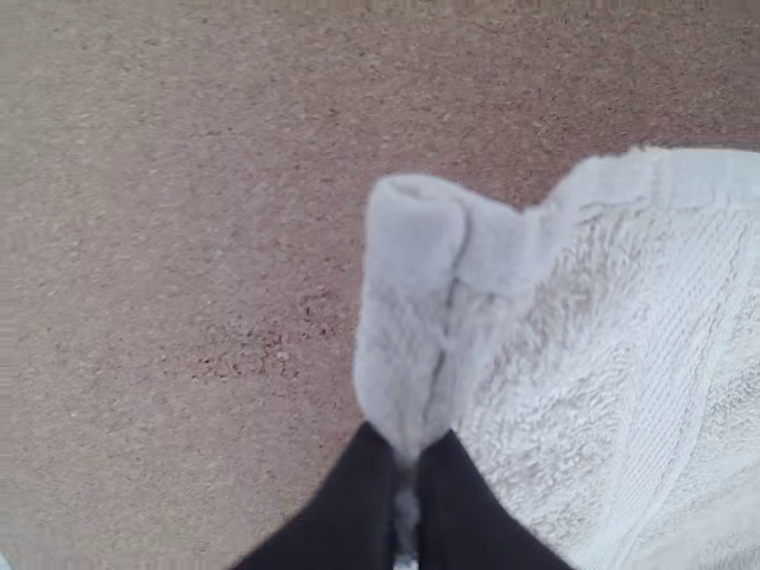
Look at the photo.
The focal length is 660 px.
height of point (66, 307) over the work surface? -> 0.0 cm.
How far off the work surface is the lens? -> 16.2 cm.
